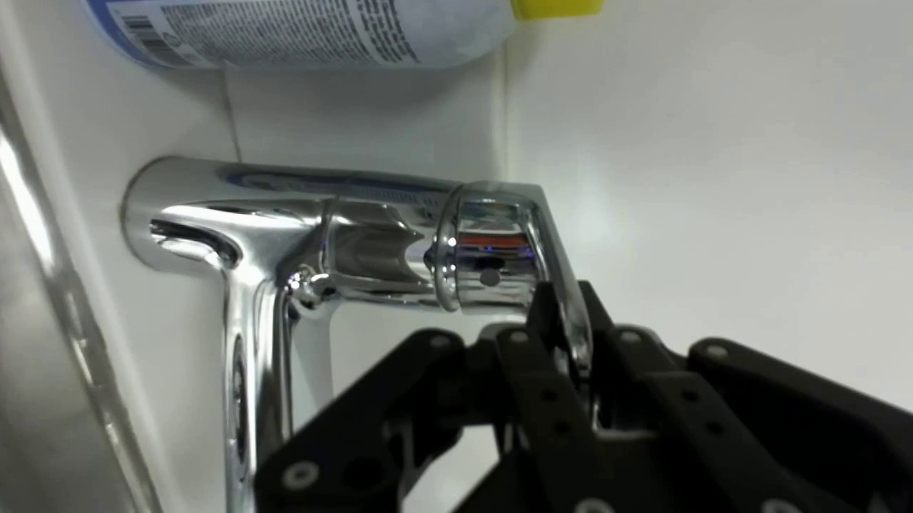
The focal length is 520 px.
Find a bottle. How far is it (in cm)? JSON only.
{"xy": [201, 34], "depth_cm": 20.1}
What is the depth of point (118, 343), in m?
0.25
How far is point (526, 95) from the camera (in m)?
0.24
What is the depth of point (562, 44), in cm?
23.0
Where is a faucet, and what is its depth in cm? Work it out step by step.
Position in the image: (318, 237)
Endpoints: (224, 328), (547, 208)
Span in the image = √((547 − 224)² + (328 − 208)²) = 345 px
Real span ≈ 13.9 cm
Distance = focal length × real span / span in the image = 520 × 13.9 / 345 = 21.0 cm
